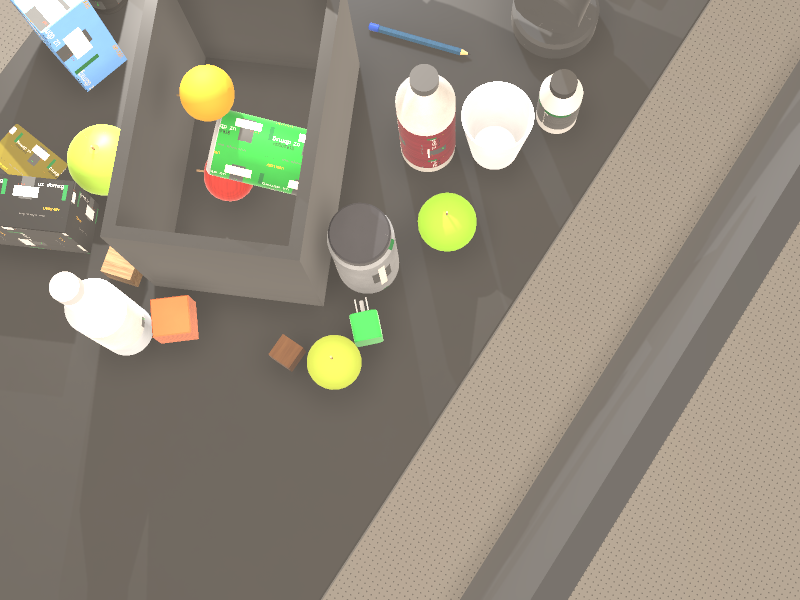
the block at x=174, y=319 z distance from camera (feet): 4.4
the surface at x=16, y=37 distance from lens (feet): 8.0
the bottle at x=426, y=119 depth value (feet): 4.1
